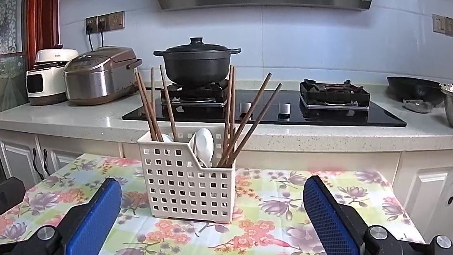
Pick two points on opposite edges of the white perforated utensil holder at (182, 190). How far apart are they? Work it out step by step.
True span ≈ 16.1 cm
Edge pixels: (185, 219), (187, 126)
Apparent span = √((187 − 185)² + (219 − 126)²) = 93 px
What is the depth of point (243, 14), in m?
1.048
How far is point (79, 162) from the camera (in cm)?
63.5
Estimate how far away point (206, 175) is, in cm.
37.4
